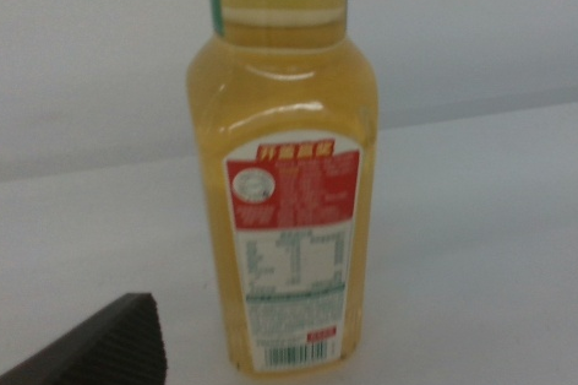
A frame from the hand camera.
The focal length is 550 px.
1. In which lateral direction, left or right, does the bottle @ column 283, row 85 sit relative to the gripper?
left
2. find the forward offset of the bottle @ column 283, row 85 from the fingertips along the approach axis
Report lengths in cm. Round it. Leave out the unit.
6
